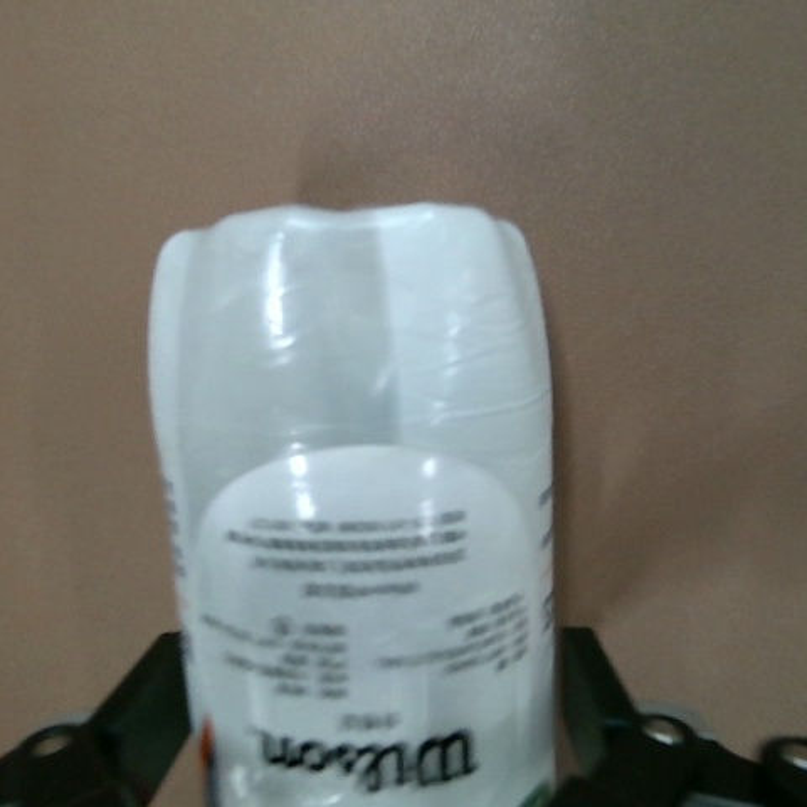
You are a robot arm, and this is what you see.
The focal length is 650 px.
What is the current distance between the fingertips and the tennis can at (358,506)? From the end effector fingertips to the tennis can at (358,506) it is 0.068 m.
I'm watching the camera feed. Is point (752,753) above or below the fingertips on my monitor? Point (752,753) appears below the fingertips in the 2D image.
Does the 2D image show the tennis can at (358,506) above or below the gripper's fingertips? The tennis can at (358,506) appears above the gripper's fingertips in the 2D image.
